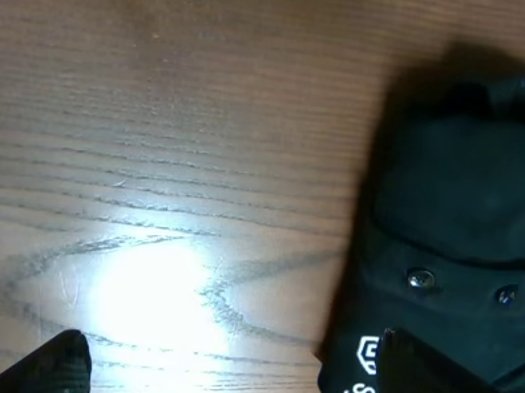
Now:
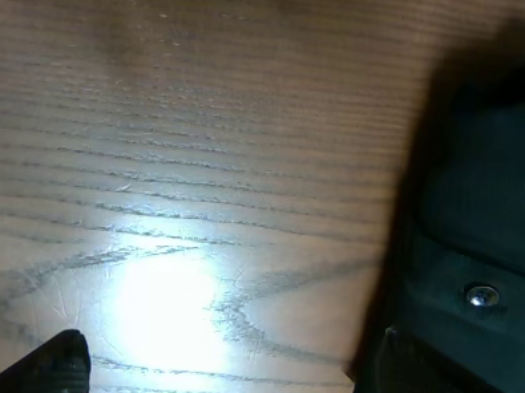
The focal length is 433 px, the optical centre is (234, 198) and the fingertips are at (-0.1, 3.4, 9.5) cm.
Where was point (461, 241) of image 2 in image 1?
[403, 232]
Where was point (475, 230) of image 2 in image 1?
[415, 222]
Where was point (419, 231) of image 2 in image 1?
[372, 224]
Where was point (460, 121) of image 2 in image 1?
[408, 130]
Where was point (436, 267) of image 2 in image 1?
[384, 254]
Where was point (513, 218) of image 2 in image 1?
[446, 212]
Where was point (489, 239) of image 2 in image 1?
[427, 230]
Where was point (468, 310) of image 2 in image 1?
[409, 291]
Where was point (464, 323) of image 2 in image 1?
[407, 302]
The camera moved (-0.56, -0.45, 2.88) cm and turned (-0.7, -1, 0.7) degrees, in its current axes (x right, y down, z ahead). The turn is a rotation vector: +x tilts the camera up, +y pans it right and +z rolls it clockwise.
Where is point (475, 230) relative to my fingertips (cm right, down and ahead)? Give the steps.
Same point in image 1: (415, 222)
Lens distortion: small
With the camera's turn undone = (415, 222) rotated by (0.7, 1, -0.7) degrees = (424, 215)
Shift in x = 424 - 475 = -51 px
Pixels from centre = 424 - 234 = 190 px
Depth = (focal length * move right - pixels from centre * move ahead) / shift = (433 * (-0.56) - 190 * 2.88) / (-51) = (-242.48 - 547.2) / (-51) = -789.68 / (-51) = 15.5 cm
Right of the camera = (x - centre x) * depth / focal length = (475 - 234) * 15.5 / 433 = 8.6 cm
Down from the camera = (y - centre y) * depth / focal length = (230 - 198) * 15.5 / 433 = 1.1 cm
From the fingertips = (right, down, depth) - fingertips = (8.6, 1.1, 15.5) - (-0.1, 3.4, 9.5) = (8.7, -2.3, 6.0) cm
Between the fingers? no
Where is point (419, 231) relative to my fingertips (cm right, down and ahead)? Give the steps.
Same point in image 1: (372, 224)
Lens distortion: small
With the camera's turn undone = (372, 224) rotated by (0.7, 1, -0.7) degrees = (381, 217)
Shift in x = 381 - 419 = -38 px
Pixels from centre = 381 - 234 = 147 px
Depth = (focal length * move right - pixels from centre * move ahead) / shift = (433 * (-0.56) - 147 * 2.88) / (-38) = (-242.48 - 423.36) / (-38) = -665.84 / (-38) = 17.5 cm
Right of the camera = (x - centre x) * depth / focal length = (419 - 234) * 17.5 / 433 = 7.5 cm
Down from the camera = (y - centre y) * depth / focal length = (231 - 198) * 17.5 / 433 = 1.3 cm
From the fingertips = (right, down, depth) - fingertips = (7.5, 1.3, 17.5) - (-0.1, 3.4, 9.5) = (7.6, -2.1, 8.0) cm
Between the fingers? no
